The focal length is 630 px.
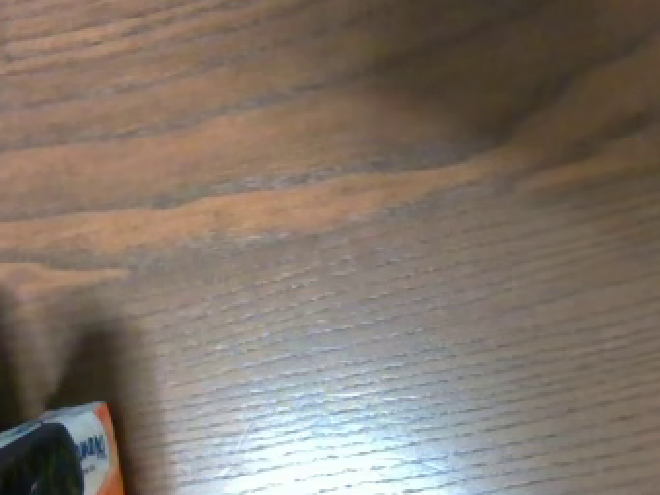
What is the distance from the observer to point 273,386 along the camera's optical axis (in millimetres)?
221

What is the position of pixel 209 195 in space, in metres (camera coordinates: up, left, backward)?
(0.018, 0.041, -0.223)

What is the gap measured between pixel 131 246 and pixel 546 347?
5.78 inches

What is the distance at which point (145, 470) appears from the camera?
0.230 metres

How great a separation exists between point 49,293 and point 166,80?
0.284ft

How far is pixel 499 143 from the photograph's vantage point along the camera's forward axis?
8.08 inches

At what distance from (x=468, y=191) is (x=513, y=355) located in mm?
56

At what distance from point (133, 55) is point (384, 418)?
0.502 ft

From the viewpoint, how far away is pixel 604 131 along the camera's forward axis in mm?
199

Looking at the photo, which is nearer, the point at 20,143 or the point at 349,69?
the point at 349,69

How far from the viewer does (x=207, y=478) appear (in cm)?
22.6

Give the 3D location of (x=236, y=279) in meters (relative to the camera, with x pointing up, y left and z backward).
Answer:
(-0.011, 0.032, -0.222)

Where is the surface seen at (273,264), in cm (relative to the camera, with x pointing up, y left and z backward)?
(-0.6, 1.9, -22.0)

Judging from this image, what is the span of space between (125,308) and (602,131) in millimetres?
174

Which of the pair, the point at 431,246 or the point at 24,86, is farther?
the point at 24,86

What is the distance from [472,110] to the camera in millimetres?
206

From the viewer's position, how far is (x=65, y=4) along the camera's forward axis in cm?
23.1

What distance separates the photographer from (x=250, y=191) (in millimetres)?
221

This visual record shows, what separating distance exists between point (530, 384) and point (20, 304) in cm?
18.2

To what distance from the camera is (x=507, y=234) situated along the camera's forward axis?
0.205 metres
